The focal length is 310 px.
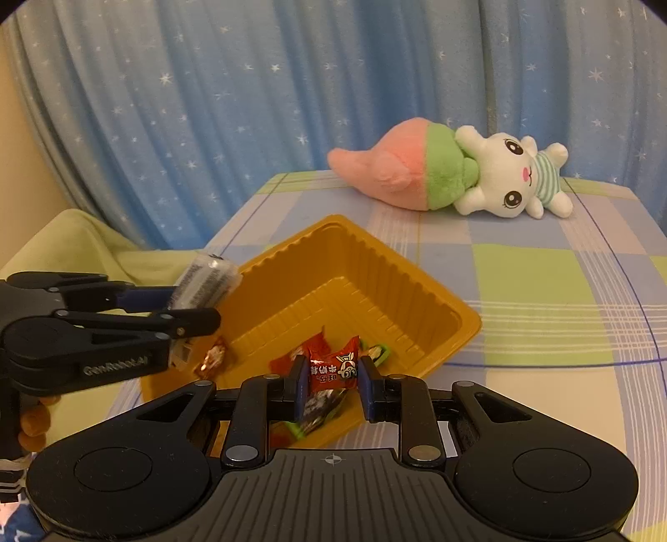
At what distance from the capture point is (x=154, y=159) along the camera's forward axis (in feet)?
2.673

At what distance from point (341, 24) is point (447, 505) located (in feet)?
2.182

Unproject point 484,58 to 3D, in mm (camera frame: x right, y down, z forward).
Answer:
(268, -410, 392)

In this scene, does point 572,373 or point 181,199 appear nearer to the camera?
point 572,373

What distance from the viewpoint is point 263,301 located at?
0.340 metres

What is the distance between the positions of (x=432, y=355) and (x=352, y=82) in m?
0.564

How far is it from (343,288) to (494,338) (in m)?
0.175

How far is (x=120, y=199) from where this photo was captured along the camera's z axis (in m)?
0.929

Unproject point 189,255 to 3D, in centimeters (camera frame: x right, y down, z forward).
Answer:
(-42.3, -9.8, 85.1)

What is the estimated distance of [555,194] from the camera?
0.359m

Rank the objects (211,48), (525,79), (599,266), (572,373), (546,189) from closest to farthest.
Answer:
(572,373) → (599,266) → (546,189) → (525,79) → (211,48)

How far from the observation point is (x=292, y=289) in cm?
35.2

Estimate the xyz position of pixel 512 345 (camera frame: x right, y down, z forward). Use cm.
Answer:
(17.2, 5.4, 26.0)

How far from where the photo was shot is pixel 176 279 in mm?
883

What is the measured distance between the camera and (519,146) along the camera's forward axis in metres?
0.338

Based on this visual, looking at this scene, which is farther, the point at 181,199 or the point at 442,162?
the point at 181,199

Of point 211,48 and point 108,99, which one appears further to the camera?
point 108,99

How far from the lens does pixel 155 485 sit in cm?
4.2

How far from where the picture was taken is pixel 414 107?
0.596m

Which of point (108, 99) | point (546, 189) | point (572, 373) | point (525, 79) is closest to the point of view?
point (572, 373)

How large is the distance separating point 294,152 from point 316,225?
1.344 ft

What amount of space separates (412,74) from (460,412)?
27.03 inches

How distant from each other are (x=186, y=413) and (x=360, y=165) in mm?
446
